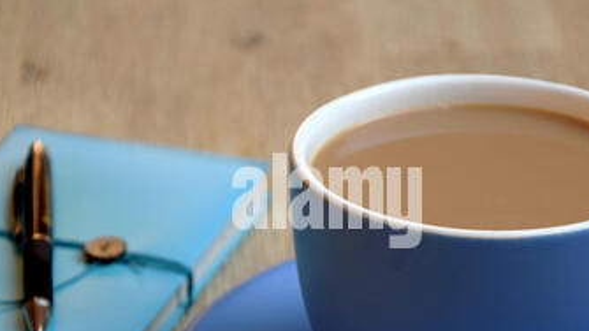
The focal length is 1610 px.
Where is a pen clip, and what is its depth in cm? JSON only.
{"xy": [18, 205], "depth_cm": 52.6}
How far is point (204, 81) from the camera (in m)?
0.652
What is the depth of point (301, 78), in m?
0.652
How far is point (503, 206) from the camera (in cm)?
41.2
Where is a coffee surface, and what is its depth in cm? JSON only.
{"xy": [498, 164], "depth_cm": 43.1}
